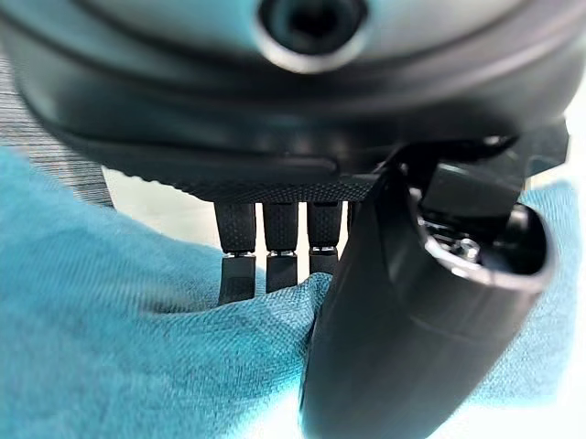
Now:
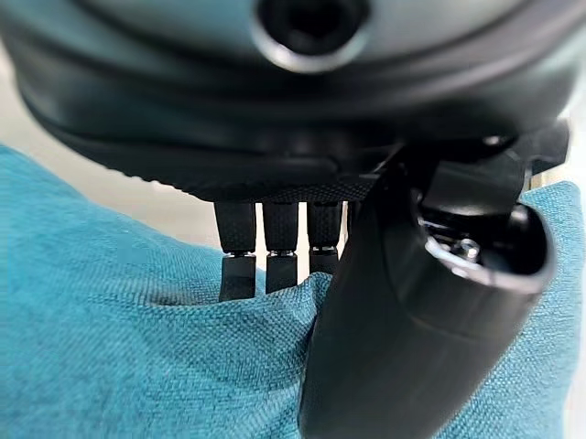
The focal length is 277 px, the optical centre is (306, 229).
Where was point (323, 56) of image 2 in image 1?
on the gripper
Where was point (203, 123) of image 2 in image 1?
on the gripper
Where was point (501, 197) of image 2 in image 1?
on the gripper
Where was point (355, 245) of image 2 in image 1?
on the gripper
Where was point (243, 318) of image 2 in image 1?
moved
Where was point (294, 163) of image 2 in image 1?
on the gripper
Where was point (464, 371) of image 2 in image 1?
on the gripper
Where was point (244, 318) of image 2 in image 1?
moved
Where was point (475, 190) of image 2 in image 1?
on the gripper
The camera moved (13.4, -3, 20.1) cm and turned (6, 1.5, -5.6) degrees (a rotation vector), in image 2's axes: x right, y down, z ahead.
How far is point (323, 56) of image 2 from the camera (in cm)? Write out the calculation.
Match in image 1: it moves with the camera, so can't triangulate
Estimated depth ≈ 4.7 cm
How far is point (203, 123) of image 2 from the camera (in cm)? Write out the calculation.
Match in image 1: it moves with the camera, so can't triangulate
Estimated depth ≈ 5.7 cm
